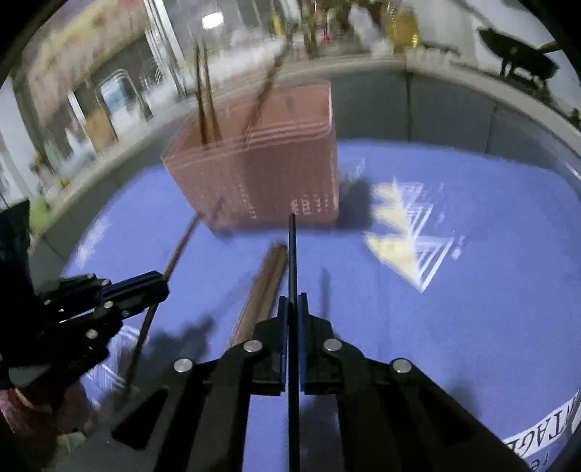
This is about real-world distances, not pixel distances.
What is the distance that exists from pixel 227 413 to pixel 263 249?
17.8cm

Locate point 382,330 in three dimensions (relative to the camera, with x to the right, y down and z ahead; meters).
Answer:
(0.066, 0.061, 0.147)

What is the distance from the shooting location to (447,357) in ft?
0.390

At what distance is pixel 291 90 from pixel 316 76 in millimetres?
499

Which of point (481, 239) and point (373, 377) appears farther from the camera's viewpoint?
point (481, 239)

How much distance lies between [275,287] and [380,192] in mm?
158

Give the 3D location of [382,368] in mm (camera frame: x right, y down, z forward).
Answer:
(32, 43, 67)

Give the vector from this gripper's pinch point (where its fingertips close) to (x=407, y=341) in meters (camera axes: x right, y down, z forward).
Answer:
(0.082, 0.031, 0.007)

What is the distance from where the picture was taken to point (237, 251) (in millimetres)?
227

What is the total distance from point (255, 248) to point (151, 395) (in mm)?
181

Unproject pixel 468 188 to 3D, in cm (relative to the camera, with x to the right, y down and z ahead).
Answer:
(22.4, -7.6, 21.1)

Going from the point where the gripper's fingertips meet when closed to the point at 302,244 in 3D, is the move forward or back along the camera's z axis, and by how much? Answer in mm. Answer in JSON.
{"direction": "forward", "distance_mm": 84}

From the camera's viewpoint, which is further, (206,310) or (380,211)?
(380,211)

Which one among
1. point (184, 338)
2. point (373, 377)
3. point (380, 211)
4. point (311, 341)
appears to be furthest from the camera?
point (380, 211)

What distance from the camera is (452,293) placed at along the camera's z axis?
146 mm

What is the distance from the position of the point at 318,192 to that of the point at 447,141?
2.134ft

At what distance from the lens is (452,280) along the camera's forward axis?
15.2 centimetres

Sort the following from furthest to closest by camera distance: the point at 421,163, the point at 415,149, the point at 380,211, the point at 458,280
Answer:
the point at 415,149, the point at 421,163, the point at 380,211, the point at 458,280

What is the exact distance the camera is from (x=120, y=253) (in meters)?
0.288

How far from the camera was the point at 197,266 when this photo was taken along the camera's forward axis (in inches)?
8.98

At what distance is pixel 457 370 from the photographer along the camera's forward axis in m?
0.110

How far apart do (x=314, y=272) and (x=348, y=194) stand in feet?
0.361

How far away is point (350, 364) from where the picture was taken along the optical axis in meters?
0.068

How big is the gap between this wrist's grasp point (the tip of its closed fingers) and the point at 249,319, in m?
0.059

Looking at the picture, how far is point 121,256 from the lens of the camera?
0.921ft

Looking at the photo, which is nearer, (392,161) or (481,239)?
(481,239)

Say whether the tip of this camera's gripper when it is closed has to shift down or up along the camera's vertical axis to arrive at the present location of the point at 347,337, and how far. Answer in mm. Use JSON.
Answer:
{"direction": "down", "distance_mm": 29}
